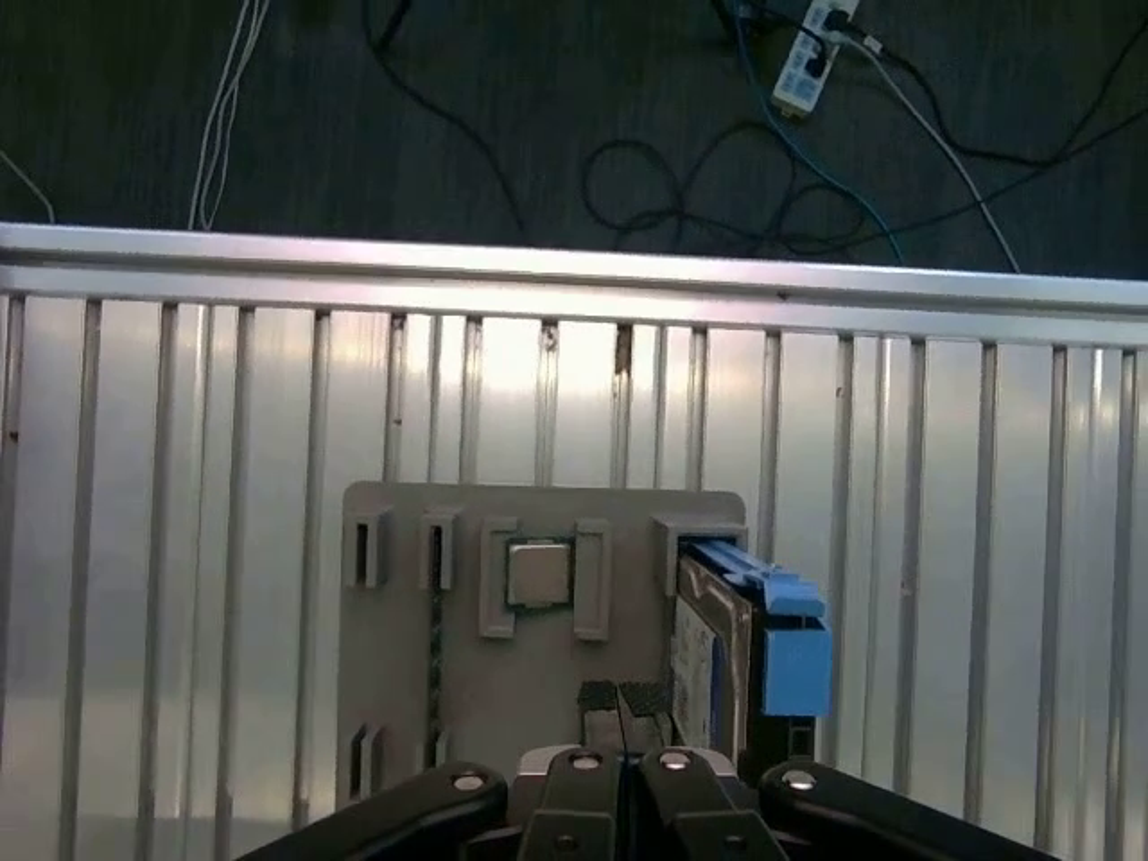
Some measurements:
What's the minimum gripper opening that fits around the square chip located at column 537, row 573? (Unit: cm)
Roughly 3.1 cm.

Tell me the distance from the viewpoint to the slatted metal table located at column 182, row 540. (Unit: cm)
Roughly 36.9 cm.

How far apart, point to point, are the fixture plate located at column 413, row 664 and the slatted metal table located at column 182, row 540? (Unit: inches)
Roughly 5.4 in.

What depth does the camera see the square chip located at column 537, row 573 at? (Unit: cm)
Roughly 35.7 cm.

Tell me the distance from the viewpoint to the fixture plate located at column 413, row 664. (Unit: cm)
Roughly 36.3 cm.

